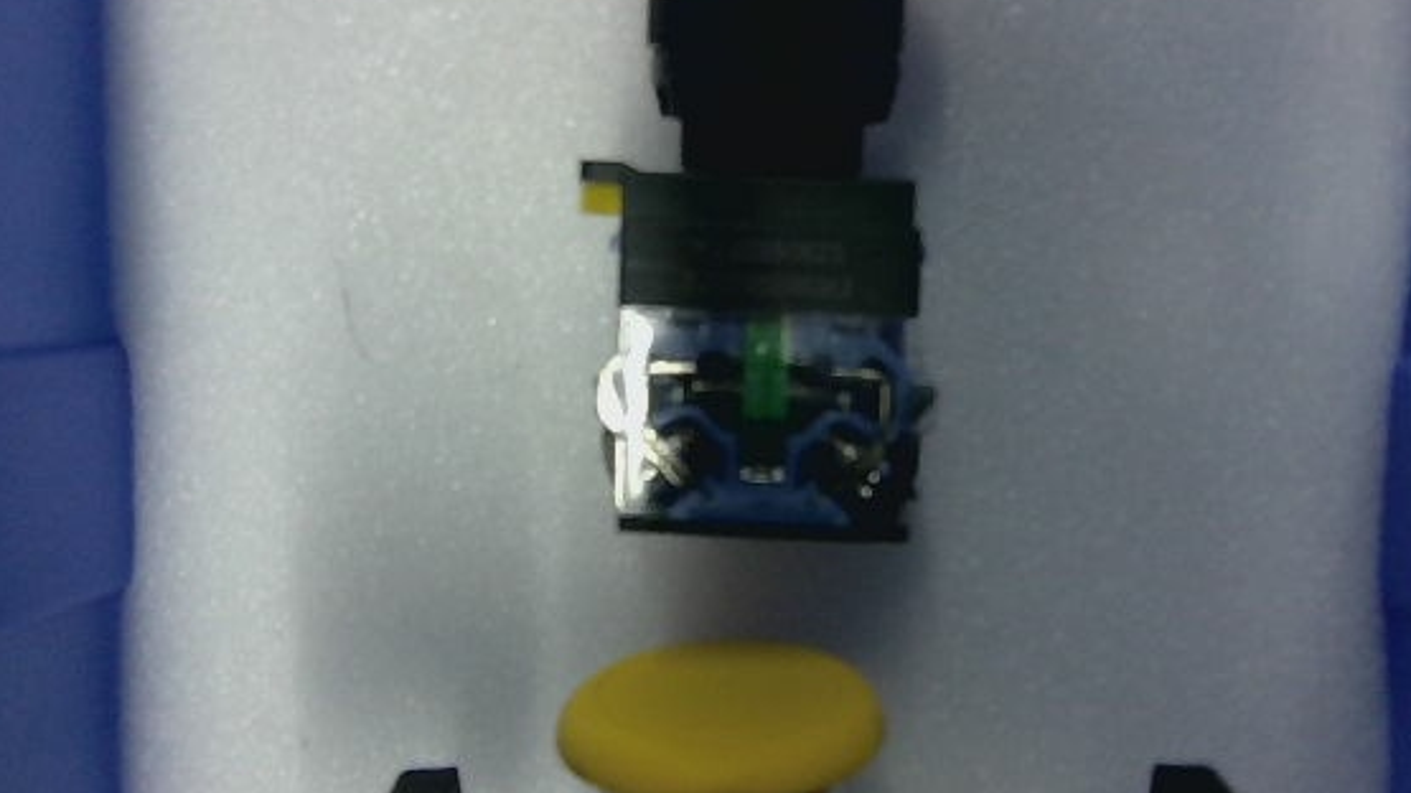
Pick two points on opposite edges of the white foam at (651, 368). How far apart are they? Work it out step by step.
Real span ~ 16.6 cm
Endpoints: (136, 368), (1384, 368)
Span in pixels = 1384 - 136 = 1248 px
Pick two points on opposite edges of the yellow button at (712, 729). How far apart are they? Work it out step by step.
Real span ~ 3.9 cm
Endpoints: (558, 729), (880, 729)
Span in pixels = 880 - 558 = 322 px
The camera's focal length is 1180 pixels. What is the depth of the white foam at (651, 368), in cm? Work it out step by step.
Depth = focal length * real span / span in pixels = 1180 * 16.6 / 1248 = 15.7 cm
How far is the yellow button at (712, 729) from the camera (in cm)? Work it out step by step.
Depth = focal length * real span / span in pixels = 1180 * 3.9 / 322 = 14.3 cm
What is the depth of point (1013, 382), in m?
0.157
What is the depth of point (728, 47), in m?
0.125
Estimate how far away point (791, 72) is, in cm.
12.5
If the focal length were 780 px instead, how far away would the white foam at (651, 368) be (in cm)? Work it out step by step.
Depth = focal length * real span / span in pixels = 780 * 16.6 / 1248 = 10.4 cm
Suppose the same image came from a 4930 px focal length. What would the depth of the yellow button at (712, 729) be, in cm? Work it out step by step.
Depth = focal length * real span / span in pixels = 4930 * 3.9 / 322 = 59.7 cm
